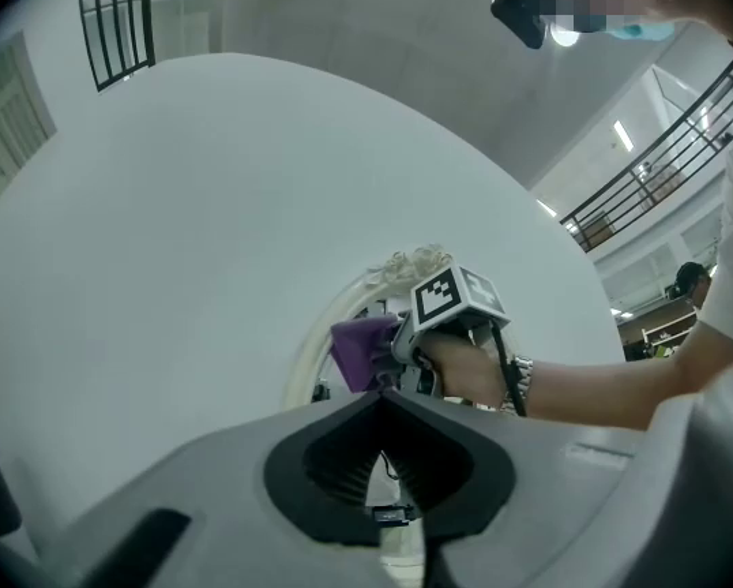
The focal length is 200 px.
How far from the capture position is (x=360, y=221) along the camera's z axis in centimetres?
44.9

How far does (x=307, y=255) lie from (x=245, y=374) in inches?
8.97

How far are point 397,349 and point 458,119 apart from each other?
4722 mm

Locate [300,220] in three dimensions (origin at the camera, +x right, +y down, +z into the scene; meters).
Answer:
(-0.138, -0.153, 0.405)

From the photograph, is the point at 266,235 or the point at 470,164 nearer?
the point at 266,235

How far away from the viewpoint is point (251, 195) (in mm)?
395

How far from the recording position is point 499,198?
2.629 ft

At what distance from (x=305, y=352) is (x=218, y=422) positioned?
16.7 cm

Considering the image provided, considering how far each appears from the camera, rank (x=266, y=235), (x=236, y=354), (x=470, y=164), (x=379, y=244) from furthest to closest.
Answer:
(x=470, y=164) > (x=379, y=244) > (x=266, y=235) > (x=236, y=354)

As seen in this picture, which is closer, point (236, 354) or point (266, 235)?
point (236, 354)

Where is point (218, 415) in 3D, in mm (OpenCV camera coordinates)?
(-213, 173, 235)

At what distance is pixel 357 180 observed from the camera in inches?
20.14

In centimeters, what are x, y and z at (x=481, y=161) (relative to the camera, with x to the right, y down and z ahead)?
(66.6, -77.5, 98.1)

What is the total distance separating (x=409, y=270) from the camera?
406 mm

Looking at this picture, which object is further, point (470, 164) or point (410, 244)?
point (470, 164)

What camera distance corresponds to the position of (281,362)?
0.293m

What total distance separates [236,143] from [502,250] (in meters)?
0.874

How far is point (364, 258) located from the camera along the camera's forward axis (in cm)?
40.6

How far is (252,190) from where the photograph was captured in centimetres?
40.2

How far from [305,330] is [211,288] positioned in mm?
177

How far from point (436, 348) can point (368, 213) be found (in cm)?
36.6

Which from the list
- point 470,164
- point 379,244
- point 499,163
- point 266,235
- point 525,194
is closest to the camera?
point 266,235

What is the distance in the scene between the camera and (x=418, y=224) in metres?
0.505
